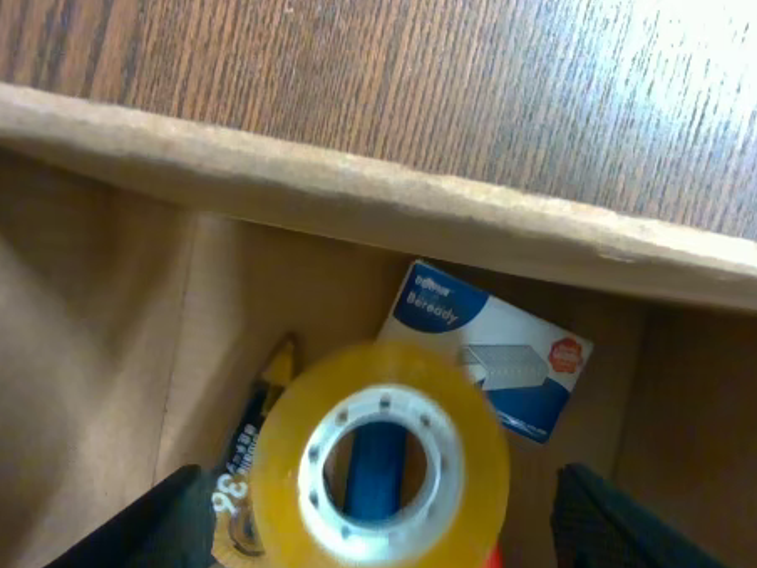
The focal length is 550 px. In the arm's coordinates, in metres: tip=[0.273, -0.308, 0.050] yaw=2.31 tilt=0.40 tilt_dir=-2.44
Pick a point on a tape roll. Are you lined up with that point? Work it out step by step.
Tape roll: pixel (406, 557)
Where the gripper would land: (383, 419)
Error right in the picture ~ 0.006 m
Error up in the picture ~ -0.020 m
Picture right, in the arm's axes = (cos(yaw), sin(yaw)) = (cos(2.31), sin(2.31)) = (-0.674, 0.739)
Picture up, in the arm's axes = (-sin(yaw), cos(yaw)) = (-0.739, -0.674)
Move = error right * picture right + error up * picture up = 0.006 * (-0.674, 0.739) + (-0.020) * (-0.739, -0.674) = (0.011, 0.018) m
Target = tip + move = (0.273, -0.308) + (0.011, 0.018) = (0.284, -0.290) m
Length of the move = sqrt(0.011**2 + 0.018**2) = 0.021 m
Lined up (within 0.02 m)? 0.021 >= 0.02, so no
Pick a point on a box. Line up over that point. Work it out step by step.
Box: pixel (520, 356)
Where the gripper would land: (383, 419)
Error right in the picture ~ 0.035 m
Error up in the picture ~ 0.017 m
Picture right, in the arm's axes = (cos(yaw), sin(yaw)) = (cos(2.31), sin(2.31)) = (-0.674, 0.739)
Picture up, in the arm's axes = (-sin(yaw), cos(yaw)) = (-0.739, -0.674)
Move = error right * picture right + error up * picture up = 0.035 * (-0.674, 0.739) + 0.017 * (-0.739, -0.674) = (-0.036, 0.014) m
Target = tip + move = (0.273, -0.308) + (-0.036, 0.014) = (0.237, -0.294) m
Length of the move = sqrt((-0.036)**2 + 0.014**2) = 0.039 m
Already lined up (within 0.02 m)? 0.039 >= 0.02, so no
